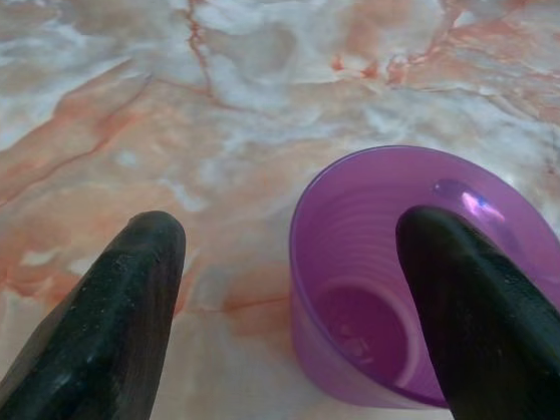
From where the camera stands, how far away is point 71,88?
25.5cm

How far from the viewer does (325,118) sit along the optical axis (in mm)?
254

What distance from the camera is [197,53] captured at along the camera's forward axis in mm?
283

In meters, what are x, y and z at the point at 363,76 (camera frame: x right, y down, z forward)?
(0.057, -0.092, 0.280)

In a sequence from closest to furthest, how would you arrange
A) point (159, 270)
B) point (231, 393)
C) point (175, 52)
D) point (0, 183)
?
point (159, 270) → point (231, 393) → point (0, 183) → point (175, 52)

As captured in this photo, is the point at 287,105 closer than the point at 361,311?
No

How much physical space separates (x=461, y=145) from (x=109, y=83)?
0.737 feet

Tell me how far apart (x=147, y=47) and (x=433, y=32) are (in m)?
0.217

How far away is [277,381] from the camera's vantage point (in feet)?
0.542

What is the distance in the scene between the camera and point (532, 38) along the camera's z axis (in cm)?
32.6

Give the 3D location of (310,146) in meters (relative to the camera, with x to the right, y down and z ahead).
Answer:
(0.018, -0.037, 0.239)

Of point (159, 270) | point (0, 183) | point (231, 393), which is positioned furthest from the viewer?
point (0, 183)

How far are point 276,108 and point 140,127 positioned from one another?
8.4cm

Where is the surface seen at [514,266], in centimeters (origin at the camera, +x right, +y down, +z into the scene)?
(4.1, 1.0, 7.3)

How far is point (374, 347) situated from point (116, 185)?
0.500ft

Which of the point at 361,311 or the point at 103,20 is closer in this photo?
the point at 361,311

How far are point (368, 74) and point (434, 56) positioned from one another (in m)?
0.058

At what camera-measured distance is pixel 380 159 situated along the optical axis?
12.5 centimetres

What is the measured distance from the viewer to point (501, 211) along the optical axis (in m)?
0.120

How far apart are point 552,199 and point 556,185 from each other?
0.012 meters

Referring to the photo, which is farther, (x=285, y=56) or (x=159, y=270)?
(x=285, y=56)

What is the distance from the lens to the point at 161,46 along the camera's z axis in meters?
0.285

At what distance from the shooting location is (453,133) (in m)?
0.254
